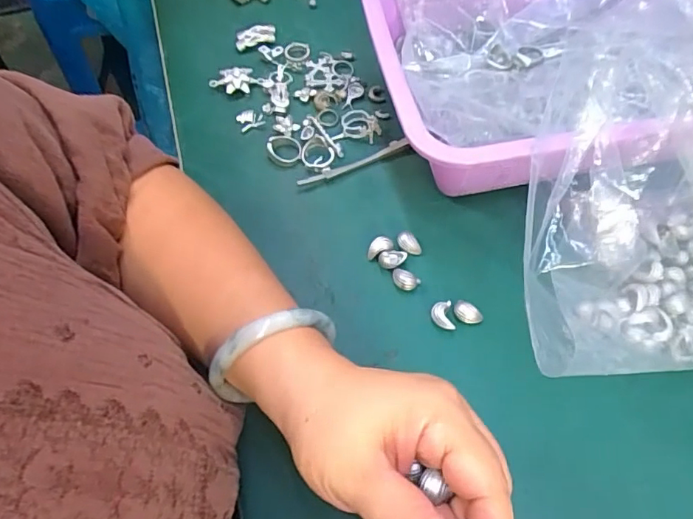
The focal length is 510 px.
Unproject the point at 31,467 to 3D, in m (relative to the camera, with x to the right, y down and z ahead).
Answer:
(-0.096, 0.064, 0.165)

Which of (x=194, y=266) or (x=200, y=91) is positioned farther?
(x=200, y=91)

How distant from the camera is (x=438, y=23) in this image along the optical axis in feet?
1.39

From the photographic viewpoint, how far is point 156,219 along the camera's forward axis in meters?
0.30

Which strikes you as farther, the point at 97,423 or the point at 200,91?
the point at 200,91

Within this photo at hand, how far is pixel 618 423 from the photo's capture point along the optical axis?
0.29 metres

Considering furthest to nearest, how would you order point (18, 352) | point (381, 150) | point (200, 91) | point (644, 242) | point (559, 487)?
point (200, 91) > point (381, 150) > point (644, 242) > point (559, 487) > point (18, 352)

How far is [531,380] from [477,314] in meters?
0.05

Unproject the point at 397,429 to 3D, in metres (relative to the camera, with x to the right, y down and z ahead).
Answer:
(0.021, 0.068, 0.203)

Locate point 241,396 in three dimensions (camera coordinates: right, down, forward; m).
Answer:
(-0.056, 0.075, 0.281)

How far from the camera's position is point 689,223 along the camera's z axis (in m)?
0.31

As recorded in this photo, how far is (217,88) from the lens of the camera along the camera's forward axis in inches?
17.65

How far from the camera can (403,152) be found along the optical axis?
0.41 meters

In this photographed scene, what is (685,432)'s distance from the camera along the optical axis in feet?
0.94

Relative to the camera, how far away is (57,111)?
0.27 metres

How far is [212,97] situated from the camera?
45.0cm

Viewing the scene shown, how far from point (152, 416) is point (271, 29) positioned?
0.39 metres

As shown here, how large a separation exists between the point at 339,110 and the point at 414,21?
95 millimetres

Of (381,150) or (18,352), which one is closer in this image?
(18,352)

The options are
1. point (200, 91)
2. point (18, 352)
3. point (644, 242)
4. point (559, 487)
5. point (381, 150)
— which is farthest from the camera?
point (200, 91)

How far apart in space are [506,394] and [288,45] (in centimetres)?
35.7

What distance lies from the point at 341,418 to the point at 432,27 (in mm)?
346

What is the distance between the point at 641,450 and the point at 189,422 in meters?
0.25
